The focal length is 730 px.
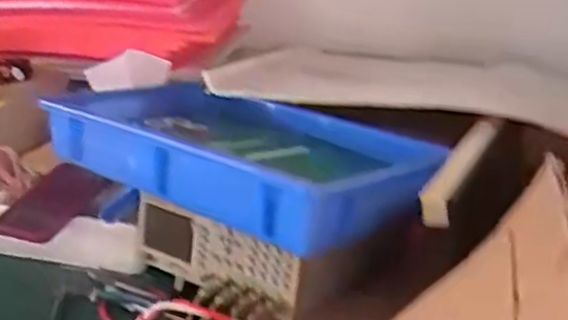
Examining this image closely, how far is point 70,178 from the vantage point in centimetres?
116.1

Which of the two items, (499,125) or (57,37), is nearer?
(499,125)

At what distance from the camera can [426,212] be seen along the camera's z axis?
0.70 metres

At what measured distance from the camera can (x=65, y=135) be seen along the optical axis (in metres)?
0.87

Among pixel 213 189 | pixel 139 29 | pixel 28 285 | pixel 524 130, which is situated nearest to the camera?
pixel 213 189

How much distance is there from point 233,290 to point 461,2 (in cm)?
84.6

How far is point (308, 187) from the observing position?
0.66 m

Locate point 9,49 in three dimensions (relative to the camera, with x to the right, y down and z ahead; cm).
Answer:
(-43.8, -17.6, 113.8)

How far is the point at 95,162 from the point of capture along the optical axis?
853mm

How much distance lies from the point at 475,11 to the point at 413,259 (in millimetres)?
665

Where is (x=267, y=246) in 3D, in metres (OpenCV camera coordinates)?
(-0.017, 0.088, 0.746)

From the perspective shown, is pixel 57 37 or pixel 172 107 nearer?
pixel 172 107

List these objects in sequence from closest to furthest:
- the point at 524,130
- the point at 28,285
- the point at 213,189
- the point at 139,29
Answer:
the point at 213,189 < the point at 524,130 < the point at 28,285 < the point at 139,29

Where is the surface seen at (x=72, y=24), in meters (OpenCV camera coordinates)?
(-0.329, -0.210, 1.113)

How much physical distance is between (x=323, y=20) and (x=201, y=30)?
0.46m

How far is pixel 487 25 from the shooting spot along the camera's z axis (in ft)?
4.54

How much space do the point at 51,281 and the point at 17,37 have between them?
17.13 inches

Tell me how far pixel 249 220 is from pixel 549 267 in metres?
0.29

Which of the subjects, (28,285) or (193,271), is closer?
(193,271)

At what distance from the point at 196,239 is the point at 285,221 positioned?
146 millimetres

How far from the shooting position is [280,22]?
146.6cm

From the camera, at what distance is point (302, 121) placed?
95.7 cm

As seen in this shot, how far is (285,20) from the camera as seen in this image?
1460 millimetres
